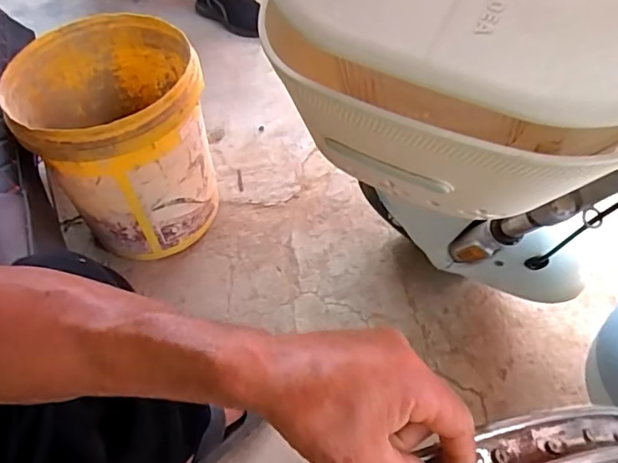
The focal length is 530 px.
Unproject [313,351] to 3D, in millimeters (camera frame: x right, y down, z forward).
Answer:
(2, 68, 308)

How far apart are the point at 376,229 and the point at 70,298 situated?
777 millimetres

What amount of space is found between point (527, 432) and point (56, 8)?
176.8 centimetres

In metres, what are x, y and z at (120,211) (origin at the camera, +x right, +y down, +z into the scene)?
(-0.324, -0.035, 0.904)

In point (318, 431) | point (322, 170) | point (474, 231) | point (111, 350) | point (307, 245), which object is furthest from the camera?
point (322, 170)

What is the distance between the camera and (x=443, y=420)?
11.83 inches

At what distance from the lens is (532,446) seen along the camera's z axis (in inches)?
14.08

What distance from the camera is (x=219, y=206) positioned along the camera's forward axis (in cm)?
111.5

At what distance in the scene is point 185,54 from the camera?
0.922 meters

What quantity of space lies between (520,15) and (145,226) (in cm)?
76.6

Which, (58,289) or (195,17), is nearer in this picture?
(58,289)

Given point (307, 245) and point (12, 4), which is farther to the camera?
point (12, 4)

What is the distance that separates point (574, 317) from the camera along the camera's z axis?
933 millimetres

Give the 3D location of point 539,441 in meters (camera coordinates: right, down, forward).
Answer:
(0.151, 0.137, 0.361)

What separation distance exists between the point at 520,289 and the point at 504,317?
0.146m

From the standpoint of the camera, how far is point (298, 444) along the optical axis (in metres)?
0.292

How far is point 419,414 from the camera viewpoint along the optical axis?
0.970ft

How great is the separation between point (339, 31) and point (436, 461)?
0.884 ft

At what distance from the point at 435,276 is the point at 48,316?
76.4cm

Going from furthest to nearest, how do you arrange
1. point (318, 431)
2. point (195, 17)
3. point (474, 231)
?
point (195, 17), point (474, 231), point (318, 431)

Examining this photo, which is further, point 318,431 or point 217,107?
point 217,107

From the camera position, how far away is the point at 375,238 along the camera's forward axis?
1.043 m

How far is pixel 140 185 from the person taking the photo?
2.800ft
